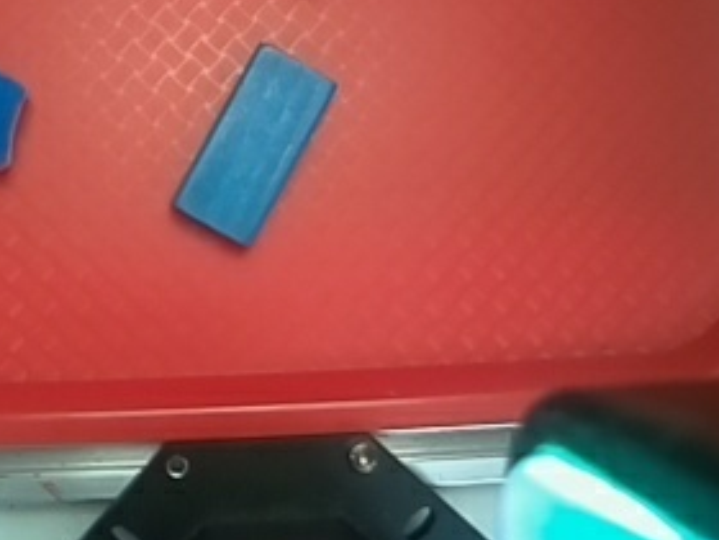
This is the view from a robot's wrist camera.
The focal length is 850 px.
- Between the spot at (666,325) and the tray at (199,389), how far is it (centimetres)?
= 16.1
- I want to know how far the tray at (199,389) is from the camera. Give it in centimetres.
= 27.3
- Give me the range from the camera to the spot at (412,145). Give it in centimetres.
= 29.2
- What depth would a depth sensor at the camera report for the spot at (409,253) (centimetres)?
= 29.2
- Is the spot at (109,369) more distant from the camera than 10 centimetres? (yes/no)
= Yes.
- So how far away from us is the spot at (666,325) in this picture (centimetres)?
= 30.9
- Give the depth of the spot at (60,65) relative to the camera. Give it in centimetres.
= 27.0
